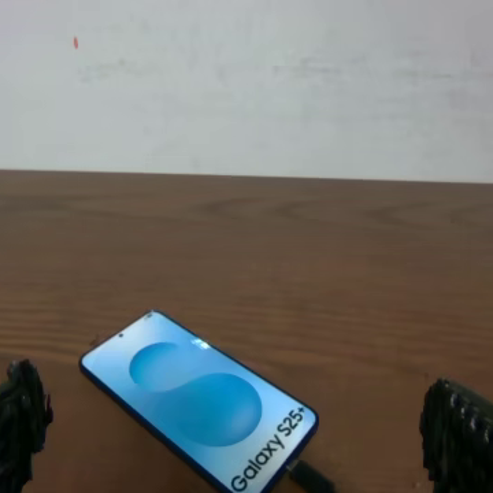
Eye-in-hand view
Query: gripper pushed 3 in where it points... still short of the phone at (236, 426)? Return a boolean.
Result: True
